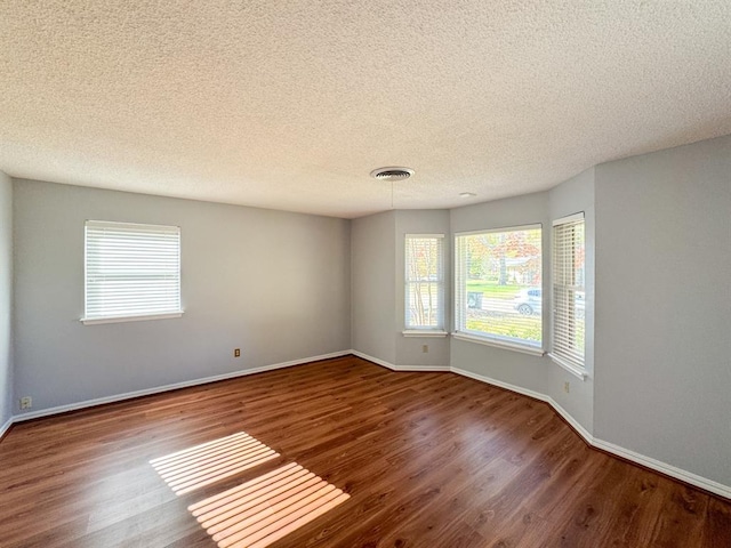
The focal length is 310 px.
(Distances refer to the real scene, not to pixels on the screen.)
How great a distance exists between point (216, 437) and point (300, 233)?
10.2ft

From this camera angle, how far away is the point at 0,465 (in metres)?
2.37

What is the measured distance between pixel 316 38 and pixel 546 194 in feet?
10.8

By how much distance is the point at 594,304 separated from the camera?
2.66 m

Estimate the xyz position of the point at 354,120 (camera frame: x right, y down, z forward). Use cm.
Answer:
(-7, -93, 186)

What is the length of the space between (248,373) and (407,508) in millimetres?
3220

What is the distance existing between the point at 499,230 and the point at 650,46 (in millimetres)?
2780

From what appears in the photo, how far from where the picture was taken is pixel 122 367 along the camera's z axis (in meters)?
3.56

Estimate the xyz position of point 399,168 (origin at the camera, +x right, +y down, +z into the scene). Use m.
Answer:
(0.30, -0.94, 2.72)

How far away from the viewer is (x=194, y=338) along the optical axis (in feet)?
13.3

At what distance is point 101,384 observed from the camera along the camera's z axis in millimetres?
3438

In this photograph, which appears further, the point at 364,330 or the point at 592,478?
the point at 364,330

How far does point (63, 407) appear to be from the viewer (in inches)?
128

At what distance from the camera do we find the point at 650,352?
2.38 metres

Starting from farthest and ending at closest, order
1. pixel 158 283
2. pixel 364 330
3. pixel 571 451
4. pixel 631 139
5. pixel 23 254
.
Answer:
pixel 364 330, pixel 158 283, pixel 23 254, pixel 571 451, pixel 631 139

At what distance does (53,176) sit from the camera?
2.96 meters

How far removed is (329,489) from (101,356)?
10.1 feet

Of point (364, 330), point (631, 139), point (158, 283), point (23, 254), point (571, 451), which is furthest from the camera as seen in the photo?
point (364, 330)

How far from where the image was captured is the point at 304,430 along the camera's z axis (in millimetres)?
2904

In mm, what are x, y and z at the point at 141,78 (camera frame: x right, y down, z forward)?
(-1059, -924, 1445)

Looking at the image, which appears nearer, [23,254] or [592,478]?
[592,478]

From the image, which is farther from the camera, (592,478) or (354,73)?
(592,478)

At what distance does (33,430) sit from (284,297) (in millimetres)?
2927
